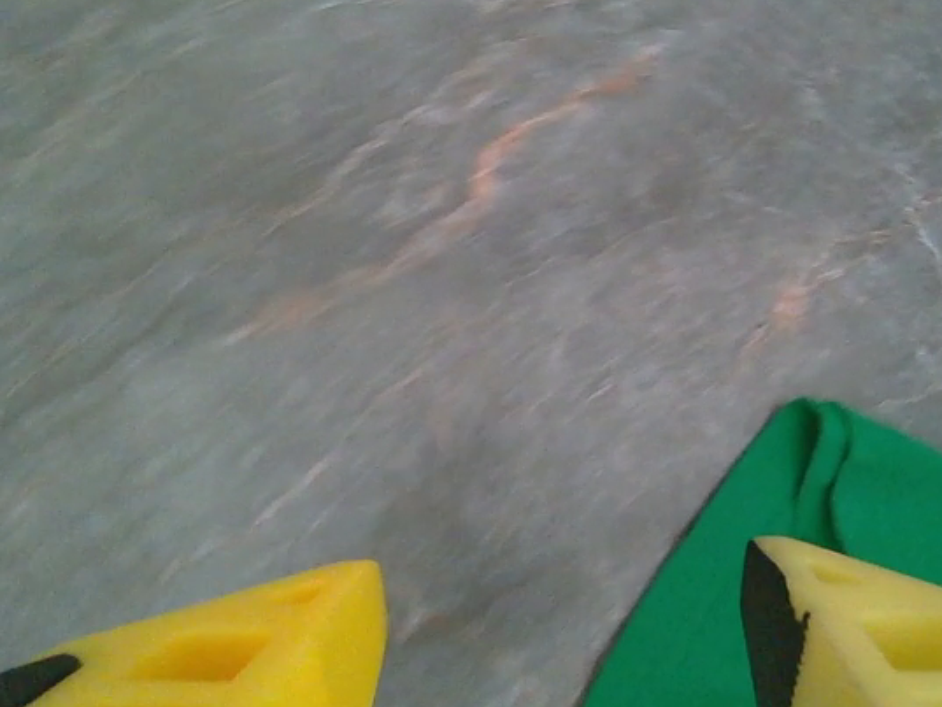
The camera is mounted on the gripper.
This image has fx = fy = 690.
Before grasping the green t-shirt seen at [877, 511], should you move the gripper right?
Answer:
yes
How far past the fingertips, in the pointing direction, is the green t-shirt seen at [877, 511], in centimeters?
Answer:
~10.2cm
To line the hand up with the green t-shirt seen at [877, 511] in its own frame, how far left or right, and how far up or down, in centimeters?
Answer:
right 10.1cm; down 7.8cm
